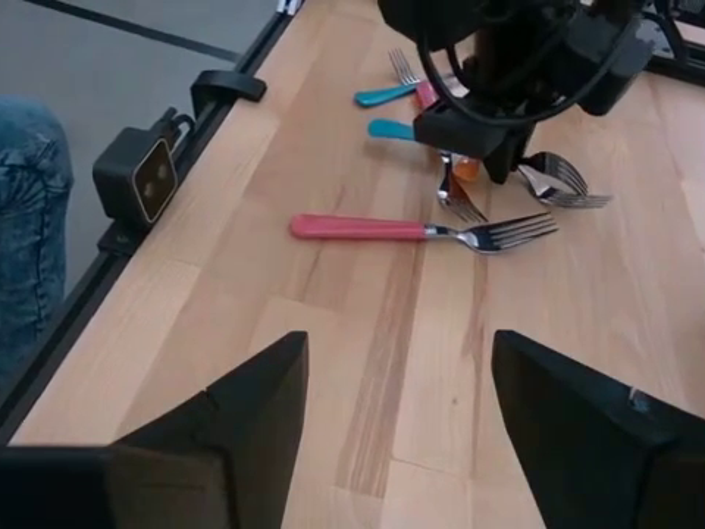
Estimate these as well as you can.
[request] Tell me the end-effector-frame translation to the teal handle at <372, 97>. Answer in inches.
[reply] The TCP reaches the teal handle at <372, 97> after a tool-frame translation of 0.2 inches to the right, 1.8 inches up and 14.7 inches forward.
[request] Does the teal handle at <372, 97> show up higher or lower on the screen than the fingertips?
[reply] The teal handle at <372, 97> is higher in the photo.
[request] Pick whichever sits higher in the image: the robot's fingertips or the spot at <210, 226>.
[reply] The spot at <210, 226> is higher in the image.
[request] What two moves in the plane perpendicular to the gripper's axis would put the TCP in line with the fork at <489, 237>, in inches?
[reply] To center the fork at <489, 237> on the tool axis, the gripper moves 3.6 inches to the right and 2.0 inches down.
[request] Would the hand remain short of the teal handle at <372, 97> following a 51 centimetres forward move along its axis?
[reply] No.
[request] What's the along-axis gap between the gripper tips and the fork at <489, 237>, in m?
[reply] 0.250 metres forward.
